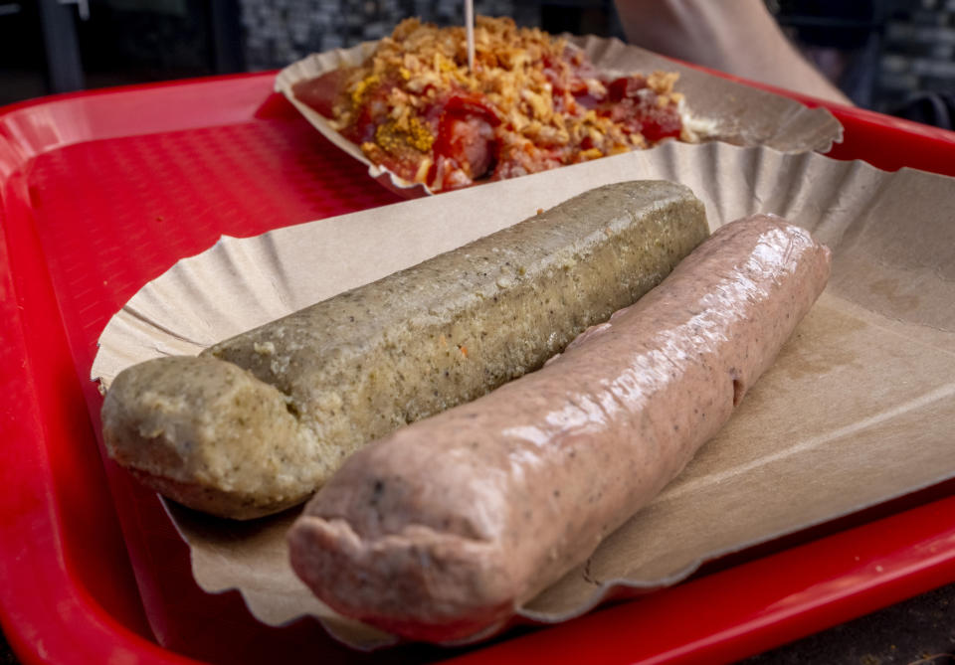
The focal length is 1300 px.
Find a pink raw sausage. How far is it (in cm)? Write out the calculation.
Position in the image: (556, 445)
Opposite edges: (329, 604), (827, 250)
Apparent span = √((827 − 329)² + (604 − 250)²) = 611 px
Real span ≈ 10.7 cm
Depth = focal length × real span / apparent span = 1300 × 10.7 / 611 = 22.8 cm
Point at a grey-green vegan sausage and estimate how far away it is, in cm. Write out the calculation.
Position in the image: (391, 350)
Opposite edges: (127, 464), (699, 211)
Apparent span = √((699 − 127)² + (464 − 211)²) = 625 px
Real span ≈ 13.0 cm
Depth = focal length × real span / apparent span = 1300 × 13.0 / 625 = 27.0 cm
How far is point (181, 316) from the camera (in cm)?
31.0
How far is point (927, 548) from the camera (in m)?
0.234
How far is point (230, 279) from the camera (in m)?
0.326
